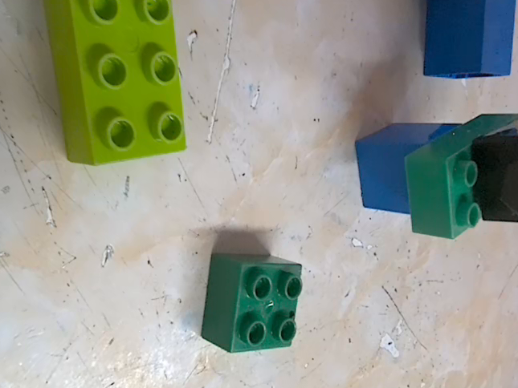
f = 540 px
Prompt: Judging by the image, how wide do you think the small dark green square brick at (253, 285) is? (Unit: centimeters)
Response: 3.5 cm

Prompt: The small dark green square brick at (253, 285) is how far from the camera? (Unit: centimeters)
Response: 19.3 cm

